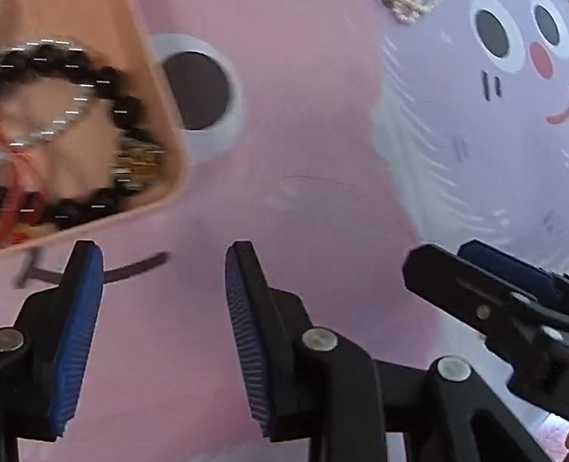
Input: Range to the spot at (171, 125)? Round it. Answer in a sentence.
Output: The distance from the camera to the spot at (171, 125) is 16 cm.
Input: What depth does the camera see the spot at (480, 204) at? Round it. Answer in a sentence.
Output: The spot at (480, 204) has a depth from the camera of 29 cm.
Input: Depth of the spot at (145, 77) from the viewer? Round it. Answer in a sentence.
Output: In this image, the depth of the spot at (145, 77) is roughly 17 cm.
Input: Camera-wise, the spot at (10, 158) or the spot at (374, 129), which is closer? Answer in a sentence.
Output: From the camera's viewpoint, the closer of the spot at (10, 158) and the spot at (374, 129) is the spot at (10, 158).
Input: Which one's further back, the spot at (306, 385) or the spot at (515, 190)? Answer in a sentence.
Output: Ranking the spot at (306, 385) and the spot at (515, 190) by depth, the farther comes out as the spot at (515, 190).
